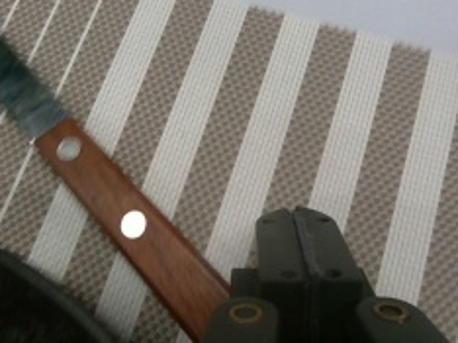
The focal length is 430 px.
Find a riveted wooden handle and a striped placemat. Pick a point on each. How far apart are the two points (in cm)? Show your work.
Riveted wooden handle: pixel (179, 273), depth ≈ 8.8 cm
Striped placemat: pixel (259, 112), depth ≈ 12.2 cm
Offset across the image ≈ 4.5 cm
Depth offset = 12.2 - 8.8 = 3.4 cm
Straight-line distance = √(offset across the image² + depth offset²) = √(4.5² + 3.4²) = 5.6 cm
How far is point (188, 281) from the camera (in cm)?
8.8
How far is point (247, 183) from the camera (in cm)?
11.7
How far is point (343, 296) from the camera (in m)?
0.07
